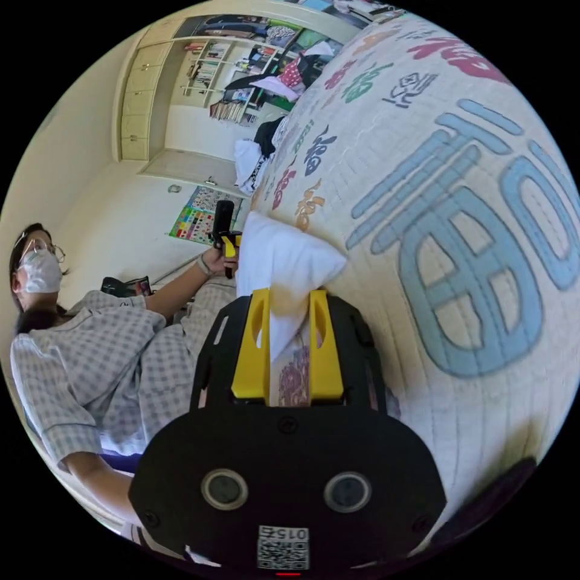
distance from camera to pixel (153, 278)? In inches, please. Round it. 52 in
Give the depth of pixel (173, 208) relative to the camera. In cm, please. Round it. 164 cm
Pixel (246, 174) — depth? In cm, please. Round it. 70 cm
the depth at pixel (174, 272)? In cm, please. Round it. 146 cm
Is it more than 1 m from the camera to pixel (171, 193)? Yes
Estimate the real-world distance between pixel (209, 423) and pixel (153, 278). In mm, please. 1856 mm
